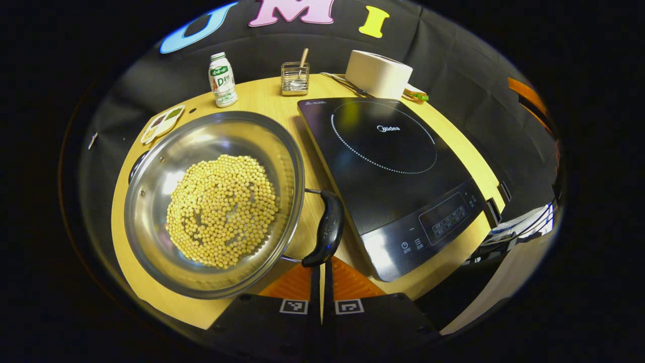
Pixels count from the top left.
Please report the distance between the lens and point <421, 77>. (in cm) I'd say 56.2 centimeters.
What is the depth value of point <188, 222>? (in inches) Roughly 6.7 inches from the viewpoint.
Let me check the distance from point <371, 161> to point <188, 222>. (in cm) Roughly 28.2 centimeters.
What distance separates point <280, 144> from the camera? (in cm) It's 19.6 centimeters away.
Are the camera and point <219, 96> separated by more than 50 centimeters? No
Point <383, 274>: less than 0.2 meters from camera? Yes
